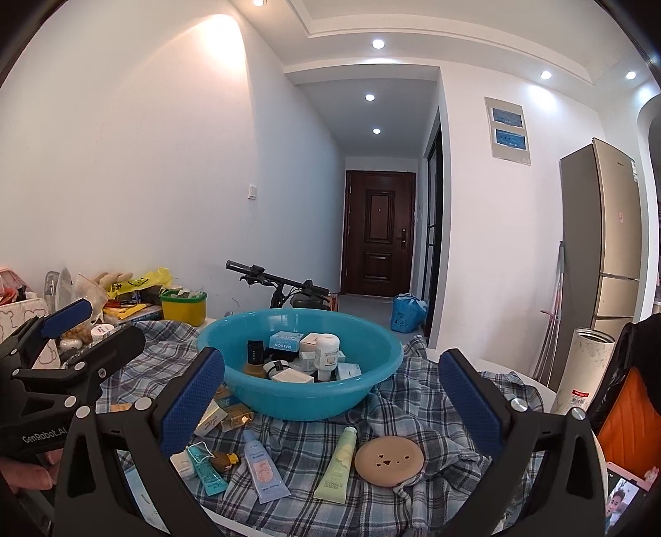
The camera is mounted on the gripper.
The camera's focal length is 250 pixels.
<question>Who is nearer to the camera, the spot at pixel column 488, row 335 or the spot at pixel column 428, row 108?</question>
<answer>spot at pixel column 488, row 335</answer>
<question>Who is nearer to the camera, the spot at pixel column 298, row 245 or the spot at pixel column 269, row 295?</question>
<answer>spot at pixel column 269, row 295</answer>
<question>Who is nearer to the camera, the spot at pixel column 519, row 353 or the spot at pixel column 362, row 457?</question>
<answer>spot at pixel column 362, row 457</answer>
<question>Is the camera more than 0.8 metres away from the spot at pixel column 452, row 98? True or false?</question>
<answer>True</answer>
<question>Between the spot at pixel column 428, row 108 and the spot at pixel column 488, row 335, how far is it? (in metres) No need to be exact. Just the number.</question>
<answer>2.2</answer>
